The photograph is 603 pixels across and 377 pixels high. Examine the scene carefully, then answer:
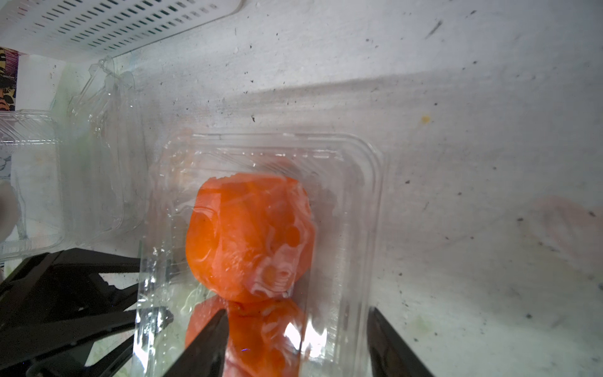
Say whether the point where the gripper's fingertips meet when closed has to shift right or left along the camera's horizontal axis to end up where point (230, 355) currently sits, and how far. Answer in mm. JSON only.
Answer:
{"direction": "left", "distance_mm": 35}

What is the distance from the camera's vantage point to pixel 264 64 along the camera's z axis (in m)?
0.181

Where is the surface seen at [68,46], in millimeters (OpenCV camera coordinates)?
(-265, -163, 246)

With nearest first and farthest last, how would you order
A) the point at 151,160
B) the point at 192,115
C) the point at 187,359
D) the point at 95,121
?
the point at 187,359, the point at 192,115, the point at 151,160, the point at 95,121

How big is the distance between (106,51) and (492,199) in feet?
1.333

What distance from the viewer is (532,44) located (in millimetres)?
111

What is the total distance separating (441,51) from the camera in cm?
12.8

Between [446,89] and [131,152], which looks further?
[131,152]

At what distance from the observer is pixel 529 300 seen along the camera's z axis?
0.108 m

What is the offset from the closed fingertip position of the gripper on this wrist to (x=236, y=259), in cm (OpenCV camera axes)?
(-3.3, -1.9, 2.0)

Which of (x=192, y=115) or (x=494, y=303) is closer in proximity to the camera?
(x=494, y=303)

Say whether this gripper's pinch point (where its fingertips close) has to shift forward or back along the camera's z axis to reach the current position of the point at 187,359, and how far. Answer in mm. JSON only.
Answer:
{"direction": "back", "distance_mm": 29}

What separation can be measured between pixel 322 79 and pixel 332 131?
0.039 meters

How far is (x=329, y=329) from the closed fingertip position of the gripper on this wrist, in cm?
7.2

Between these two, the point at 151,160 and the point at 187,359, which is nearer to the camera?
the point at 187,359

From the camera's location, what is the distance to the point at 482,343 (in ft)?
0.379

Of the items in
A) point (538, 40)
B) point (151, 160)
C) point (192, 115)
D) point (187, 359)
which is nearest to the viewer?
point (187, 359)

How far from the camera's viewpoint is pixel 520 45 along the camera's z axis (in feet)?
0.370

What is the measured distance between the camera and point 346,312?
14.7cm

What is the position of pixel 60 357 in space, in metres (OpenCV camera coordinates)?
(-0.149, 0.095, 0.132)

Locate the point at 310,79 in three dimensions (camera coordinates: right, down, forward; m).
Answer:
(0.011, -0.084, 0.163)

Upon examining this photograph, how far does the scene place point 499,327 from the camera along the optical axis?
11.3cm

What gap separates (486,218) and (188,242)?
0.569 feet

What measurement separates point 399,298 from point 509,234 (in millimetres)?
67

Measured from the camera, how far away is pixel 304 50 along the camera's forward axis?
0.544ft

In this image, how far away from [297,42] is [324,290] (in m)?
0.180

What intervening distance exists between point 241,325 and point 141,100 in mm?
272
